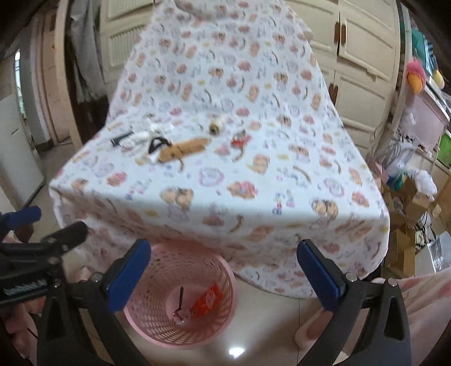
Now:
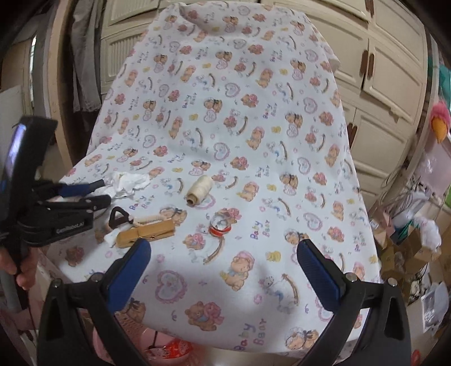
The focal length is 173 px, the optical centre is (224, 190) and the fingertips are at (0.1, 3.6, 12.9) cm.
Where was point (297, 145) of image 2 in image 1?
[286, 96]
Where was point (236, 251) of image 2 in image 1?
[255, 154]
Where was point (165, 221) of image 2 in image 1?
[198, 139]
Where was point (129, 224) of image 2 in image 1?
[168, 146]
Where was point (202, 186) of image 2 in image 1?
[220, 121]
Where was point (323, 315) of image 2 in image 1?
[333, 192]
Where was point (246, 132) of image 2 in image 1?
[245, 90]
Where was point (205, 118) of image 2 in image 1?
[211, 82]
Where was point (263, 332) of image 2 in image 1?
[291, 198]
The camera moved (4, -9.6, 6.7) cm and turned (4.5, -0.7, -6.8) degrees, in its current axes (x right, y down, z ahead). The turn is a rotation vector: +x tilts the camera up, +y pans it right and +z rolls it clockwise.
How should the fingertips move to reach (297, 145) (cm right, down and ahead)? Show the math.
Match in image 1: (286, 96)
Lens distortion: too large to triangulate
Depth by eye ≈ 31.7 cm
Right of the camera ≈ 14.7 cm
Down from the camera ≈ -9.1 cm
From the fingertips = (right, down, depth) - fingertips = (14.7, -9.1, 31.7) - (0.1, 3.6, 12.9) = (14.6, -12.7, 18.8) cm
Between the fingers? no
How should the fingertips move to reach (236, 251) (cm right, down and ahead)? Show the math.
Match in image 1: (255, 154)
Lens distortion: small
With the camera's turn undone = (255, 154) rotated by (-4.5, 0.7, 6.8) degrees = (260, 172)
Disparity in y = 172 - 251 = -79 px
Pixels from centre = 172 - 190 = -18 px
Depth = (focal length · move down - pixels from centre · move ahead) / disparity = (173 · (-9.6) - (-18) · 6.7) / (-79) = (-1660.8 - (-120.6)) / (-79) = -1540.2 / (-79) = 19.5 cm
Right of the camera ≈ 1.4 cm
Down from the camera ≈ 7.3 cm
From the fingertips = (right, down, depth) - fingertips = (1.4, 7.3, 19.5) - (0.1, 3.6, 12.9) = (1.3, 3.7, 6.6) cm
Between the fingers? no
